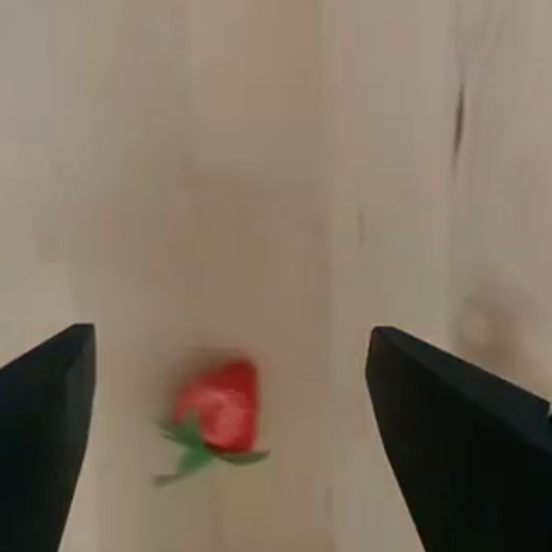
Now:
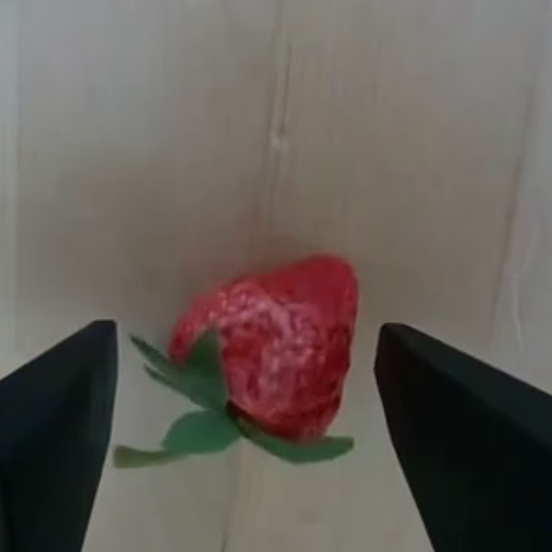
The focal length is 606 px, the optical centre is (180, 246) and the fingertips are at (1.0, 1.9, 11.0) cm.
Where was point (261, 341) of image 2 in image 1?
[215, 411]
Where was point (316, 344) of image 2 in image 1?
[243, 408]
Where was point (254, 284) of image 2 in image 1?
[208, 385]
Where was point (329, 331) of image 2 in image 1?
[248, 402]
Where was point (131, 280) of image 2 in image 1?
[144, 389]
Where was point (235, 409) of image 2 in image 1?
[207, 443]
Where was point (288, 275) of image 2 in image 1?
[223, 377]
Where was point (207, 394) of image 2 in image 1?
[194, 440]
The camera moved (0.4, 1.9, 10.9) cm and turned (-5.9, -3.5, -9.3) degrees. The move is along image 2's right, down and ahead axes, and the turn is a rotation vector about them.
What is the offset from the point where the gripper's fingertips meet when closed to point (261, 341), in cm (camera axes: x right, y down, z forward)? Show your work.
In image 1: (215, 411)
Lens distortion: small
Corrected for the turn = (215, 411) rotated by (5.9, 3.5, 9.3) degrees = (229, 353)
Disparity in x = 229 − 261 = -32 px
Pixels from centre = 229 − 180 = 49 px
Depth = (focal length × move right − pixels from centre × move ahead) / disparity = (606 × 0.4 − 49 × 10.9) / (-32) = (242.4 − 534.1) / (-32) = -291.7 / (-32) = 9.1 cm
Right of the camera = (x − centre x) × depth / focal length = (261 − 180) × 9.1 / 606 = 1.2 cm
Down from the camera = (y − centre y) × depth / focal length = (341 − 246) × 9.1 / 606 = 1.4 cm
Offset = (right, down, depth) − fingertips = (1.2, 1.4, 9.1) − (1.0, 1.9, 11.0) = (0.2, -0.5, -1.9) cm
Between the fingers? maybe
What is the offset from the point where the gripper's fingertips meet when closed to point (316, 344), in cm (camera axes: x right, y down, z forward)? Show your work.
In image 1: (243, 408)
Lens distortion: small
Corrected for the turn = (243, 408) rotated by (5.9, 3.5, 9.3) degrees = (257, 355)
Disparity in x = 257 − 316 = -59 px
Pixels from centre = 257 − 180 = 77 px
Depth = (focal length × move right − pixels from centre × move ahead) / disparity = (606 × 0.4 − 77 × 10.9) / (-59) = (242.4 − 839.3) / (-59) = -596.9 / (-59) = 10.1 cm
Right of the camera = (x − centre x) × depth / focal length = (316 − 180) × 10.1 / 606 = 2.3 cm
Down from the camera = (y − centre y) × depth / focal length = (344 − 246) × 10.1 / 606 = 1.6 cm
Offset = (right, down, depth) − fingertips = (2.3, 1.6, 10.1) − (1.0, 1.9, 11.0) = (1.3, -0.3, -0.9) cm
Between the fingers? yes
